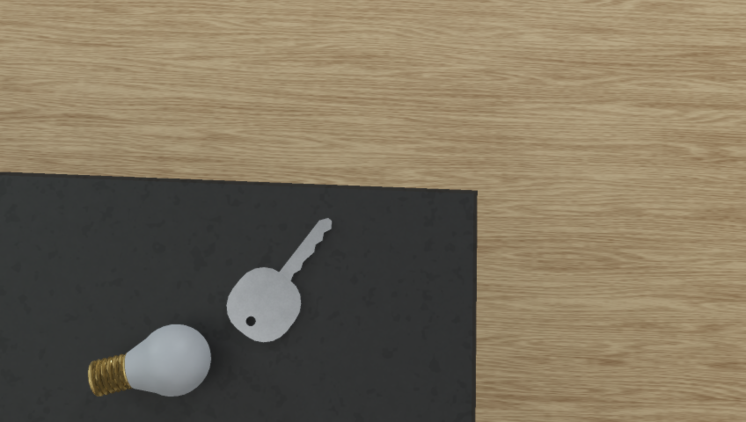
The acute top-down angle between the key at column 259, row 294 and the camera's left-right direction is 53°.
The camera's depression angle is 80°.
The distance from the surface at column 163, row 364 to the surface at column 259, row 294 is 0.046 metres.
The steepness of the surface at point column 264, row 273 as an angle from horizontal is 0°.
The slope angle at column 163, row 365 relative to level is 6°.
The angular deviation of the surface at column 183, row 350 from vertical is 57°.
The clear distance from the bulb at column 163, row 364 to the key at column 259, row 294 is 0.012 metres.
